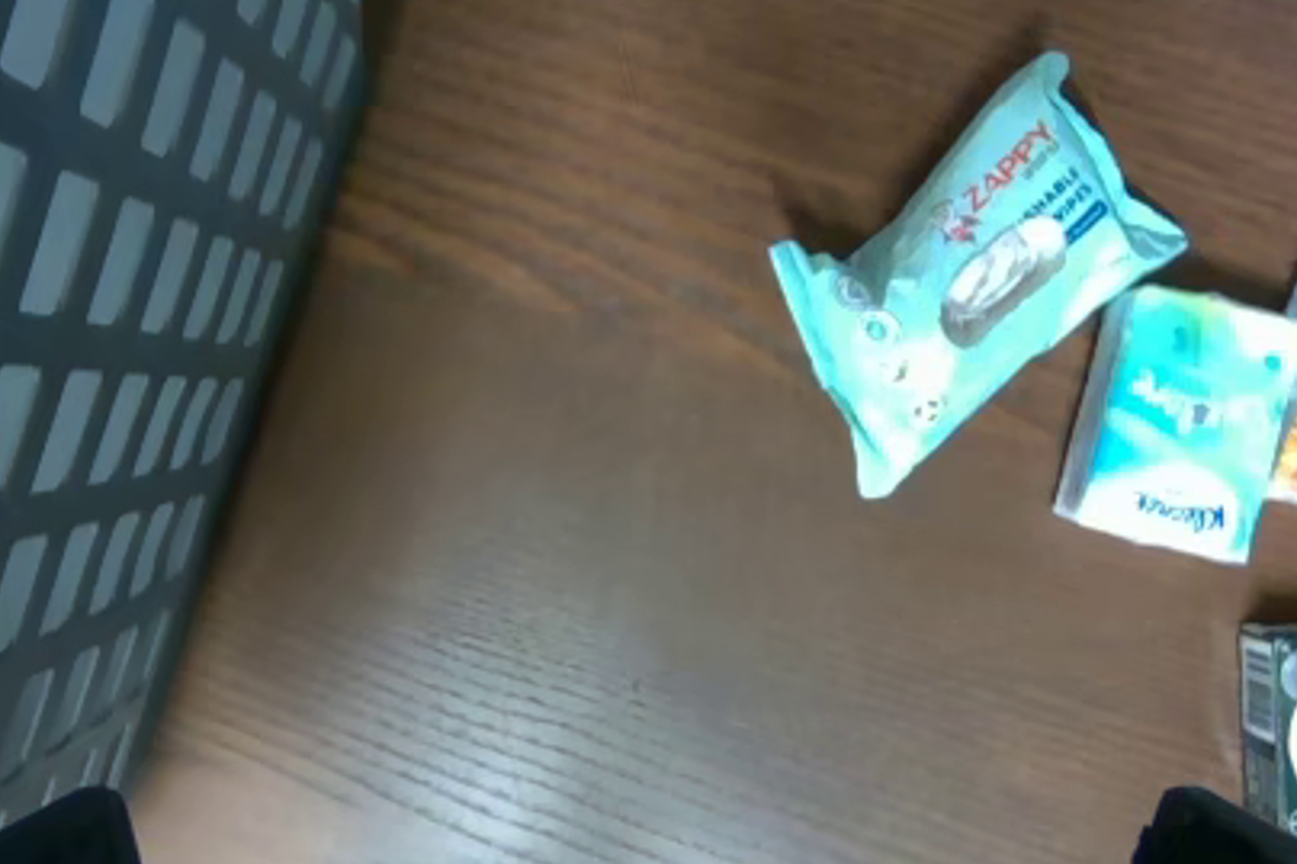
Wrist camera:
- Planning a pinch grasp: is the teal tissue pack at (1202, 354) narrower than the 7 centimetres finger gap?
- yes
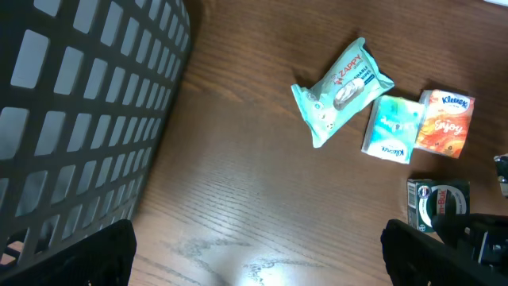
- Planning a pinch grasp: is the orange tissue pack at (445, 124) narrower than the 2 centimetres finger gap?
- no
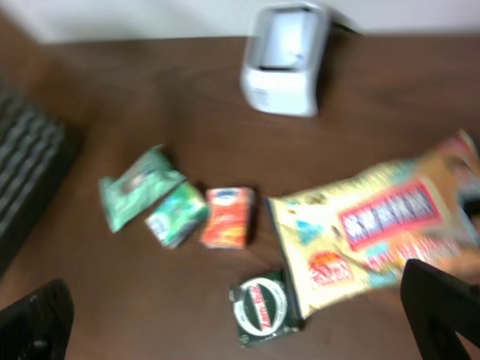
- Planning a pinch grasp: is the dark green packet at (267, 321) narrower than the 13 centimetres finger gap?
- yes
